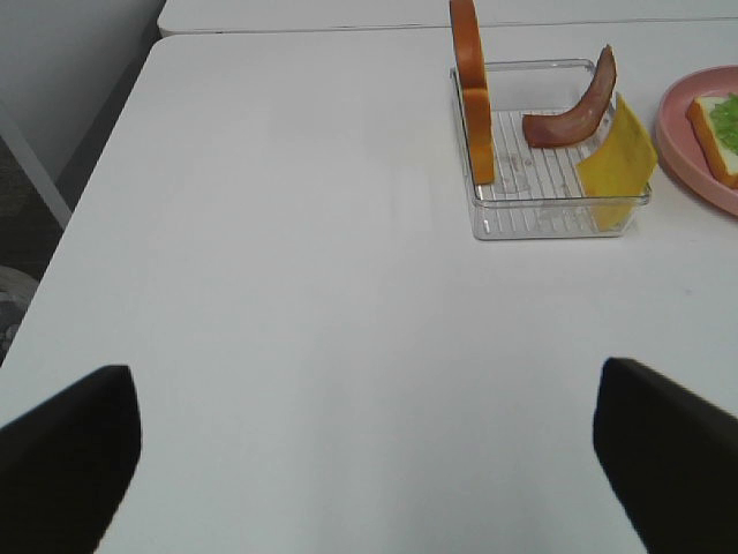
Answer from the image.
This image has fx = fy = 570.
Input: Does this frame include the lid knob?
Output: No.
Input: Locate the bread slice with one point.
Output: (472, 94)
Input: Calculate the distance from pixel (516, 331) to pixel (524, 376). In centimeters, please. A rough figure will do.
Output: 4 cm.
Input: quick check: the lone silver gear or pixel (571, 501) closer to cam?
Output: Can't see any lone silver gear.
